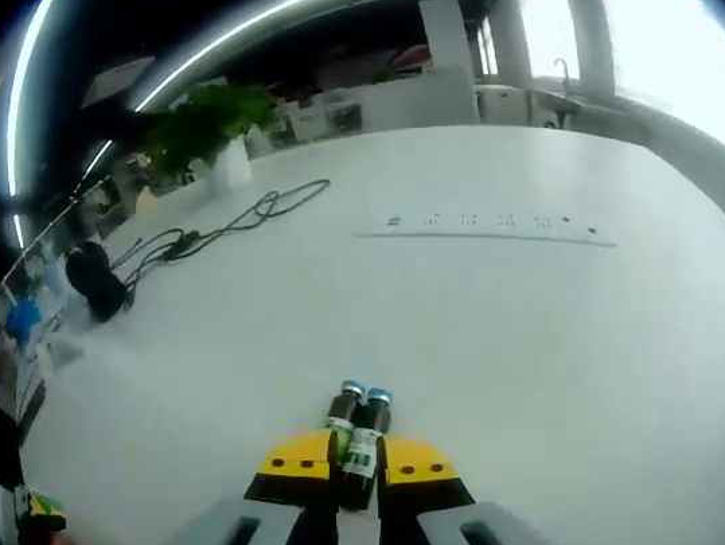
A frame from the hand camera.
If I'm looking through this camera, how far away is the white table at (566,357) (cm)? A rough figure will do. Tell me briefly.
The depth is 15 centimetres.

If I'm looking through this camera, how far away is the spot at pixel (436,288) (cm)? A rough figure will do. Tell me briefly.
The depth is 22 centimetres.

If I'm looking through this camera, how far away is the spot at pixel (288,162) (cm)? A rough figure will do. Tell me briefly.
The depth is 74 centimetres.

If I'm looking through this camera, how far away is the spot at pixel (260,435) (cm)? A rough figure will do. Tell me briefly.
The depth is 15 centimetres.

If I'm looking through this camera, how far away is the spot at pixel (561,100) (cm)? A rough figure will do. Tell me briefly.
The depth is 121 centimetres.

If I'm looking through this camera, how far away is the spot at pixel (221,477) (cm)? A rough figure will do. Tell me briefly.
The depth is 13 centimetres.

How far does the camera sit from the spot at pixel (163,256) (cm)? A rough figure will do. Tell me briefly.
Estimated at 43 centimetres.

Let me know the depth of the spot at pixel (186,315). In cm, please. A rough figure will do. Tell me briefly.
Looks like 28 centimetres.

